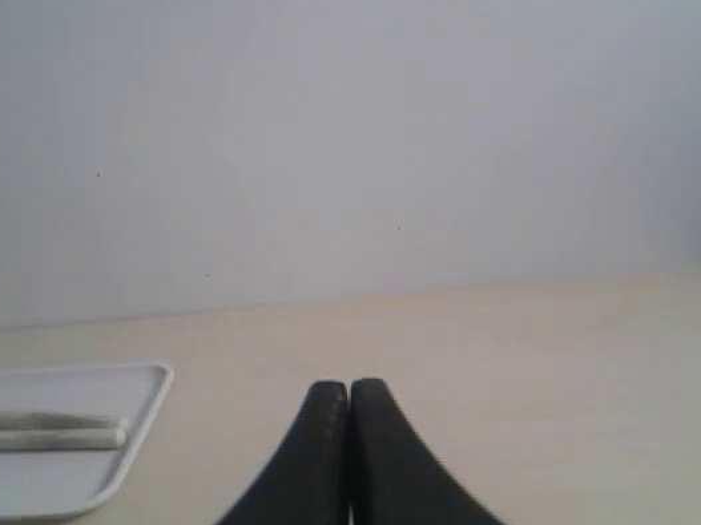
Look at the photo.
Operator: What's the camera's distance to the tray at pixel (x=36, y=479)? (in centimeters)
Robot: 46.2 cm
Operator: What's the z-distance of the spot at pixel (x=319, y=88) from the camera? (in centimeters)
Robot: 61.8 cm
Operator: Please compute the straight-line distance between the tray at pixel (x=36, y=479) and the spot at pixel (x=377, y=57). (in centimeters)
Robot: 44.5 cm
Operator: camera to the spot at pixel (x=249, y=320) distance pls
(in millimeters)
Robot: 679 mm
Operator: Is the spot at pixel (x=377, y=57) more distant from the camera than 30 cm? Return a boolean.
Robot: true
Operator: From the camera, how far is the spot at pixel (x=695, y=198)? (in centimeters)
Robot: 69.1 cm
